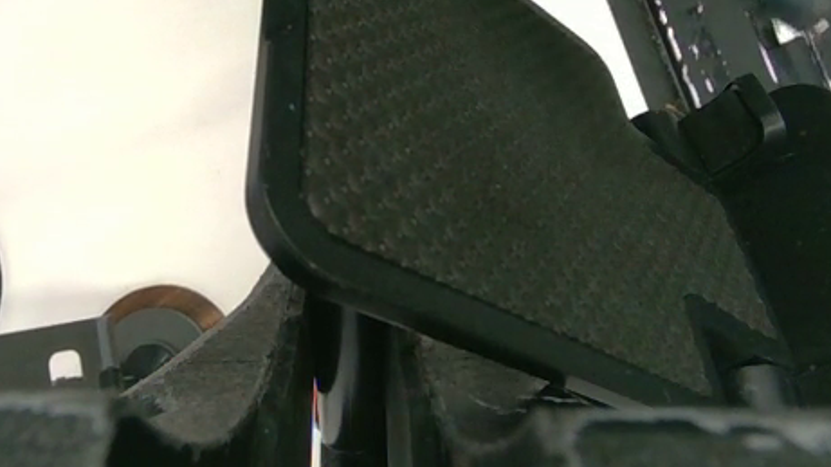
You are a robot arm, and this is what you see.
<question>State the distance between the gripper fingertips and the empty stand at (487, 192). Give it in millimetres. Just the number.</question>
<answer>67</answer>
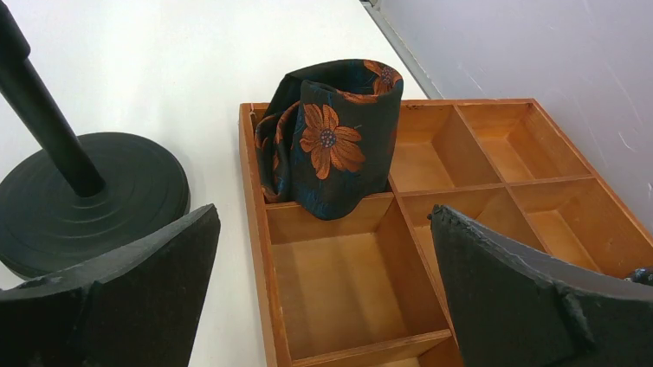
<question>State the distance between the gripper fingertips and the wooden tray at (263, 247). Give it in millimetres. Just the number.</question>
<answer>60</answer>
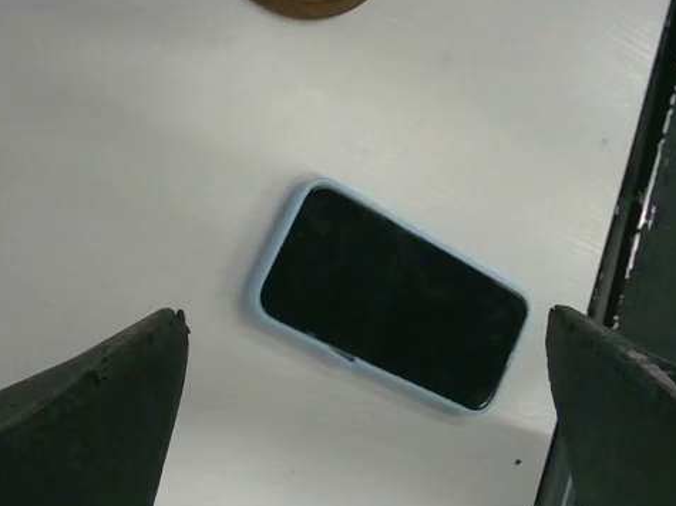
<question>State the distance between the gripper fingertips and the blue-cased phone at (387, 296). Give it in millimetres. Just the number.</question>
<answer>160</answer>
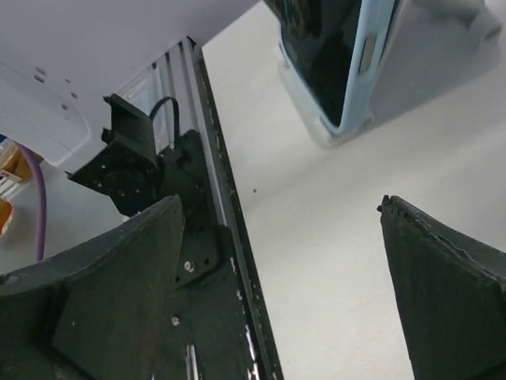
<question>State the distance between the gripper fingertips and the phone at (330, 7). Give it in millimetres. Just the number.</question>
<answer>78</answer>
